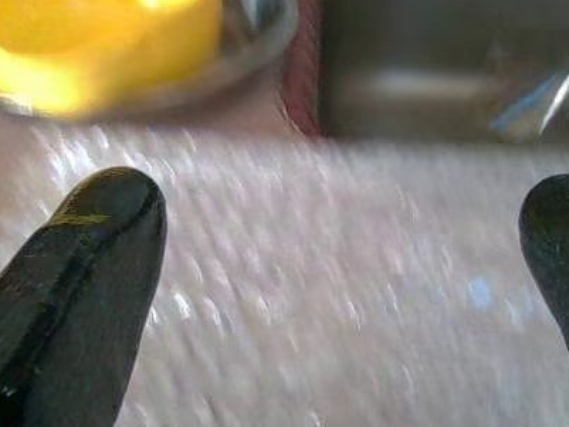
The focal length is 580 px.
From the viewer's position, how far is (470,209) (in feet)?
0.573

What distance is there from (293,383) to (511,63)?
0.456 metres

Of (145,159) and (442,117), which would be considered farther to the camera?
(442,117)

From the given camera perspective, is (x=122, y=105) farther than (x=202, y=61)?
No

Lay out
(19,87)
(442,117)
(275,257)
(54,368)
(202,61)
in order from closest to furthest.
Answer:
(54,368), (275,257), (19,87), (202,61), (442,117)

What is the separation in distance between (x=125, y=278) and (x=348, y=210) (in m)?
0.103

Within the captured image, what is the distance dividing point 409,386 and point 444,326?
0.020 meters

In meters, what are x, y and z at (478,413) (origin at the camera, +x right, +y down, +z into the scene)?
(0.046, 0.047, 0.136)

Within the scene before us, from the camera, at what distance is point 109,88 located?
193 millimetres

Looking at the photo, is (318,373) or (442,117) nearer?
(318,373)

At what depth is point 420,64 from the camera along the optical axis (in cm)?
50.9

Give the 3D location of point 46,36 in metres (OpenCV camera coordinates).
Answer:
(-0.102, -0.076, 0.241)

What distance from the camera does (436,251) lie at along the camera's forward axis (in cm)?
16.5

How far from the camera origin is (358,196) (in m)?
0.180

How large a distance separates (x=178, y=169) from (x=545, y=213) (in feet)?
0.418

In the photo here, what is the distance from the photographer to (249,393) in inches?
5.55

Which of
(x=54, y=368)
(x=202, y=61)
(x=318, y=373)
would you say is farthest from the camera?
(x=202, y=61)

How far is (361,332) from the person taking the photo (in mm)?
150

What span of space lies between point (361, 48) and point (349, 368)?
0.385 meters

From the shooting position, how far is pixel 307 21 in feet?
1.051

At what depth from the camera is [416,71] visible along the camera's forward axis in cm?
51.1

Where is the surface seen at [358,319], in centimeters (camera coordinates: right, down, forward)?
(1.9, 2.8, 15.3)

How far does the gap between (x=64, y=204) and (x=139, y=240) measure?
0.043 ft
